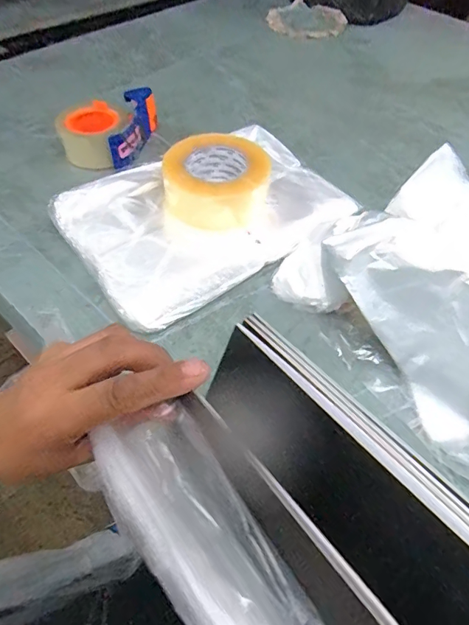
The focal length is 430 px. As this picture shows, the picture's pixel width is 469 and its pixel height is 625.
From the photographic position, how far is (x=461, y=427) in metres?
0.411

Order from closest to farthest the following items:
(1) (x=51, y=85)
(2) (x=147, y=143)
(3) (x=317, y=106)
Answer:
(2) (x=147, y=143)
(3) (x=317, y=106)
(1) (x=51, y=85)

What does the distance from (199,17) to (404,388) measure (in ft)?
3.223

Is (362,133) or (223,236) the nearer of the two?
(223,236)

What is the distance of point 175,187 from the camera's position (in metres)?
0.545

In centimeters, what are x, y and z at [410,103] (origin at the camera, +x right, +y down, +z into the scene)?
(34.1, -40.6, 83.9)

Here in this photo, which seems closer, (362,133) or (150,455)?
(150,455)

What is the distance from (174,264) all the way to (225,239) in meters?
0.073

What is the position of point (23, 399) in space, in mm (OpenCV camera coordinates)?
(-104, 43, 212)

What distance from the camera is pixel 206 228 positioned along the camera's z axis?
53.3 cm

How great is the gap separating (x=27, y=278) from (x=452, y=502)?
0.502 meters

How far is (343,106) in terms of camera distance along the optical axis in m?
0.807

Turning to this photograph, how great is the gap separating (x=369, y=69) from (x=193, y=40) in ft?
1.278

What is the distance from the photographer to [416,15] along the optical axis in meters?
1.083

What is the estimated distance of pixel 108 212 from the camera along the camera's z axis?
0.532 m

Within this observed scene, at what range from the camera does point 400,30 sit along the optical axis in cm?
104.2

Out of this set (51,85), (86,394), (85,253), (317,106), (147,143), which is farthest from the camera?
(51,85)

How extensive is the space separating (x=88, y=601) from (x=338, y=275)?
1.125ft

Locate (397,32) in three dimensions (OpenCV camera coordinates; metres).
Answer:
(0.390, -0.671, 1.037)

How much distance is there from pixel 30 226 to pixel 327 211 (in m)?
0.401

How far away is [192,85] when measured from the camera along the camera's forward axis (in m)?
0.846

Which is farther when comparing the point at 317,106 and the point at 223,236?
the point at 317,106

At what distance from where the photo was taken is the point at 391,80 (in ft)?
2.906
